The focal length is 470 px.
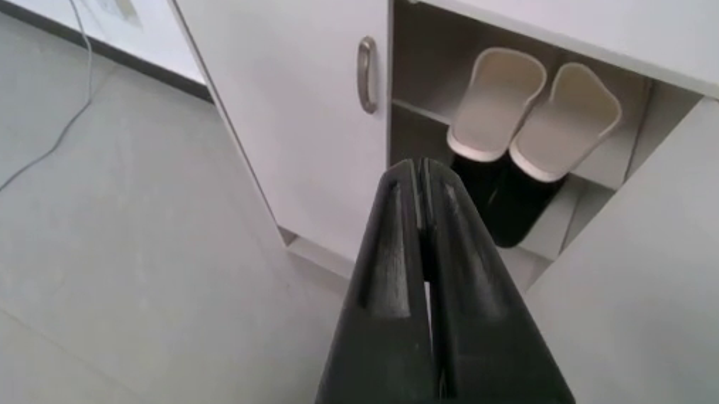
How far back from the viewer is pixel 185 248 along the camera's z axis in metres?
1.196

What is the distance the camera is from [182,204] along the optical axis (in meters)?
1.259

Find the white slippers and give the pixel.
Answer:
(556, 131)

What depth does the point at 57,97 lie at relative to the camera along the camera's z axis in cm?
149.2

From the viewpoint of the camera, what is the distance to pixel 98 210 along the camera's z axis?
1.289m

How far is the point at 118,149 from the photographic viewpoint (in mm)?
1381

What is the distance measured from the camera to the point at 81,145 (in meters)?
1.410

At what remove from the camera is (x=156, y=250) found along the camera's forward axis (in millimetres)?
1206

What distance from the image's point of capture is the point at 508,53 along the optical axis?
62.0 centimetres
